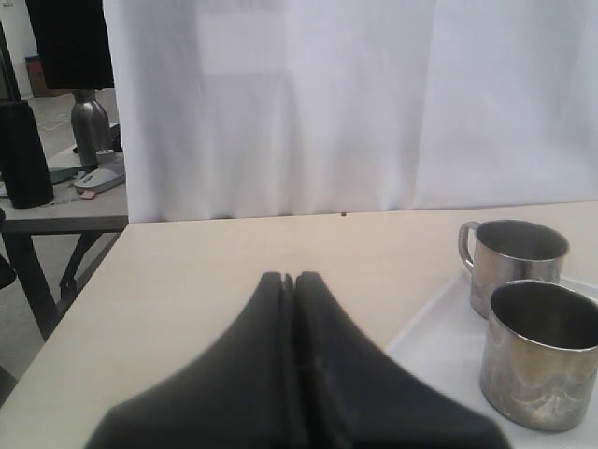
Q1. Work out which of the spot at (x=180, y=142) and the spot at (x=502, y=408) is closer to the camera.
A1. the spot at (x=502, y=408)

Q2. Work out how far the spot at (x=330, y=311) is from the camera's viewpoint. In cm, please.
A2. approx. 9.4cm

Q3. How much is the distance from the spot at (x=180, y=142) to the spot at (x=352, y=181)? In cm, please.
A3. approx. 25.3cm

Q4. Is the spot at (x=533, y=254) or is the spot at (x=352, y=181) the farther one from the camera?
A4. the spot at (x=352, y=181)

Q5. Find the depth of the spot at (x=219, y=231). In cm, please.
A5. approx. 65.3cm

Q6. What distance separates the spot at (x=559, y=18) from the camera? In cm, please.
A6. approx. 60.1cm

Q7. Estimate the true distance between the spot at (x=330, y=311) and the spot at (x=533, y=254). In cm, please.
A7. approx. 43.5cm

